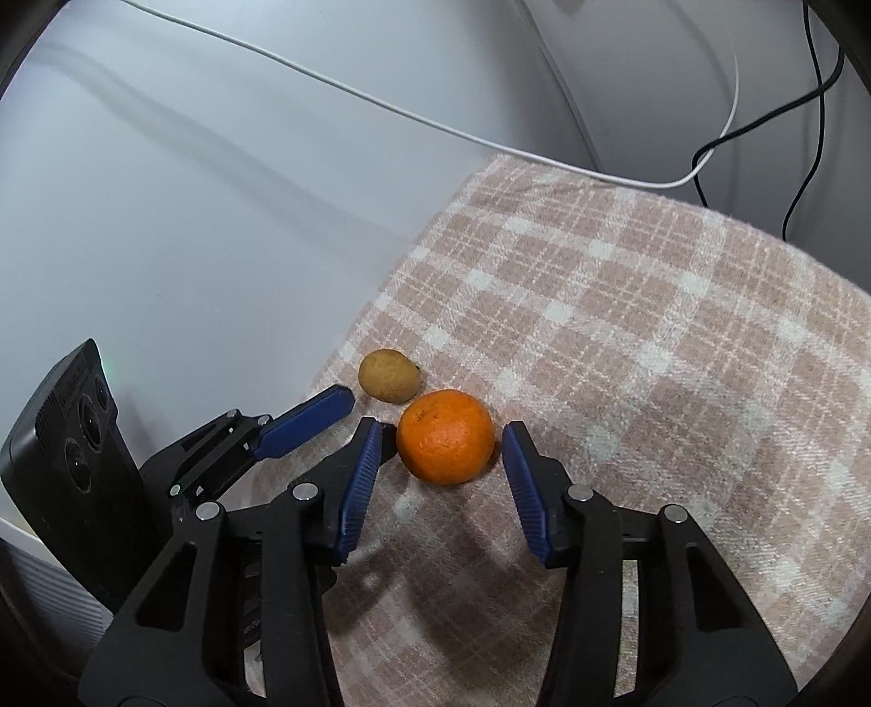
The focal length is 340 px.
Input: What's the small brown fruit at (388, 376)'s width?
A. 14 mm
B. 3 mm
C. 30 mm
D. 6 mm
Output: C
